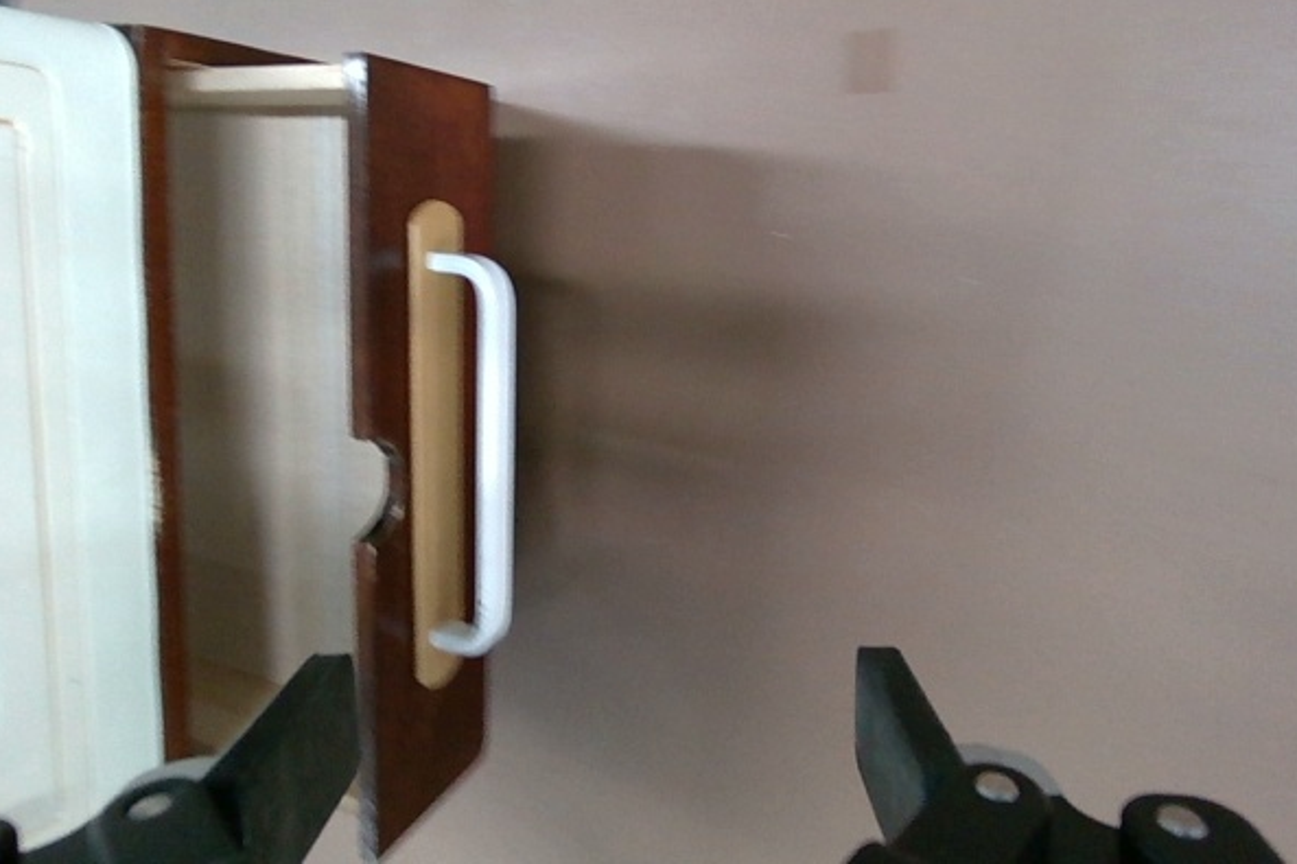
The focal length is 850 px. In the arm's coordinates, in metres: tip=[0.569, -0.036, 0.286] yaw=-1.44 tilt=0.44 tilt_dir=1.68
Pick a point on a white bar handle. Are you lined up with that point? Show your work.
White bar handle: pixel (493, 449)
Going straight down, the gripper lands at: (881, 370)
Gap right in the picture: about -0.125 m
Gap up in the picture: about -0.014 m
Picture right, in the arm's axes = (cos(yaw), sin(yaw)) = (cos(-1.44), sin(-1.44)) = (0.130, -0.991)
Picture up, in the arm's axes = (-sin(yaw), cos(yaw)) = (0.991, 0.130)
Move = gap right * picture right + gap up * picture up = -0.125 * (0.130, -0.991) + (-0.014) * (0.991, 0.130) = (-0.030, 0.122) m
Goal = tip + move = (0.569, -0.036) + (-0.030, 0.122) = (0.539, 0.086) m
Length of the move = sqrt((-0.030)^2 + 0.122^2) = 0.126 m
Lined up (within 0.02 m)? 0.126 >= 0.02, so no
